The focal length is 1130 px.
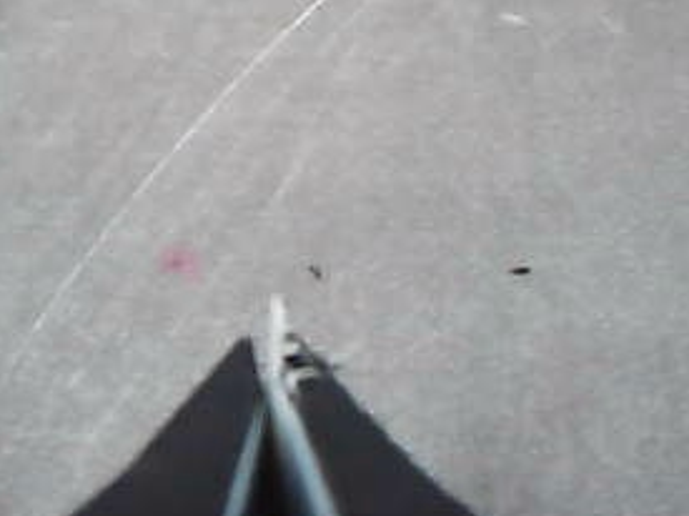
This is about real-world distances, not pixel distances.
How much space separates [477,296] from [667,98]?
10.5 centimetres

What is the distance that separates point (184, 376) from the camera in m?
0.269

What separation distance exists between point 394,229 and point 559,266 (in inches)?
1.73

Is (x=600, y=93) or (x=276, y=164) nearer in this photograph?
(x=276, y=164)

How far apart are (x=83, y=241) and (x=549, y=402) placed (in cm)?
12.7

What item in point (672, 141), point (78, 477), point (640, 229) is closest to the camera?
point (78, 477)

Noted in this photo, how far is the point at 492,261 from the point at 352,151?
0.190 ft

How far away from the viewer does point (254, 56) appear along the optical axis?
36.3 centimetres

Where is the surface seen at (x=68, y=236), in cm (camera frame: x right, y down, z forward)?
(-7.5, -0.6, 30.3)

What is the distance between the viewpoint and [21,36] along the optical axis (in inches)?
14.59

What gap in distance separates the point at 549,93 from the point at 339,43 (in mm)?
71

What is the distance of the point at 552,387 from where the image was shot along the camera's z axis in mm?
268

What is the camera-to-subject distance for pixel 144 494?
0.091 metres

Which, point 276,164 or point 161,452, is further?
point 276,164

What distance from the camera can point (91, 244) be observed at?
300 millimetres

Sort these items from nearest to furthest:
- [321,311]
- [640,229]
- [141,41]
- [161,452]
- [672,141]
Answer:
[161,452] → [321,311] → [640,229] → [672,141] → [141,41]

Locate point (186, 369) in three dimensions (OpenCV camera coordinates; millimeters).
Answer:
(-38, 27, 271)

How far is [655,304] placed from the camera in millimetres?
287

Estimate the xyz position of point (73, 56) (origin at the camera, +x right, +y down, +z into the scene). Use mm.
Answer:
(-89, -66, 362)

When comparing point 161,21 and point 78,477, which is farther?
point 161,21

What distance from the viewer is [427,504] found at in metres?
0.093

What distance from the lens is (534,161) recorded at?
12.82 inches

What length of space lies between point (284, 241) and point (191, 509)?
214 millimetres
